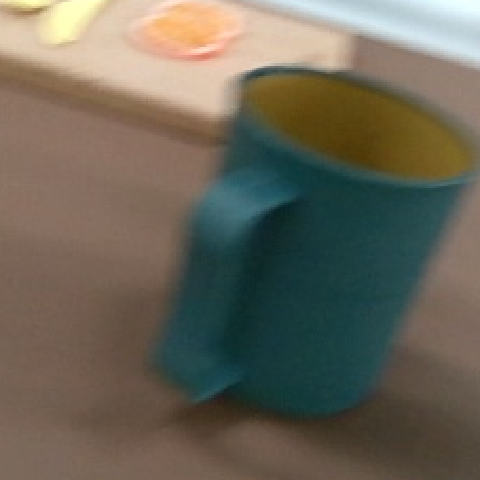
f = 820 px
**How far does the cup @ (320, 223) extend at its longest? Use centimetres.**
12.2

